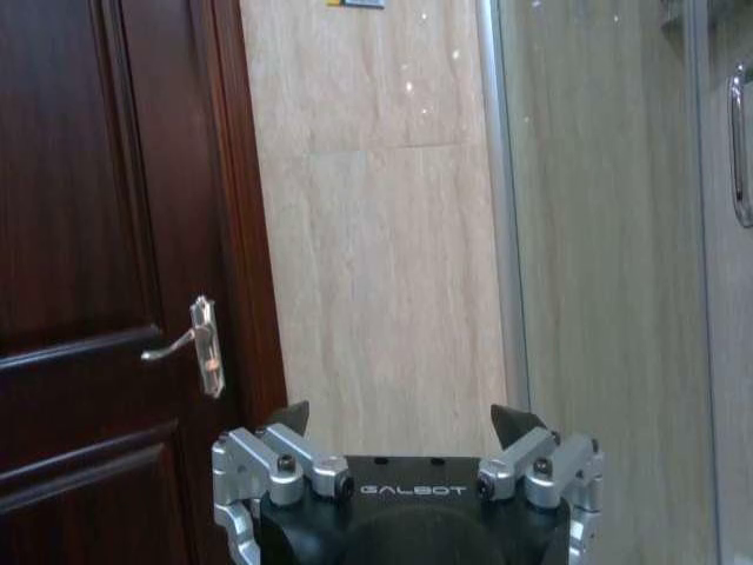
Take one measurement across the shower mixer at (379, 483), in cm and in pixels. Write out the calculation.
True size ≈ 15.3 cm
Edges: (213, 483), (601, 483)
Apparent size = 601 - 213 = 388 px
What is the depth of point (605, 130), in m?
0.661
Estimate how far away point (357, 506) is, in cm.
12.2
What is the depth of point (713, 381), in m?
0.547
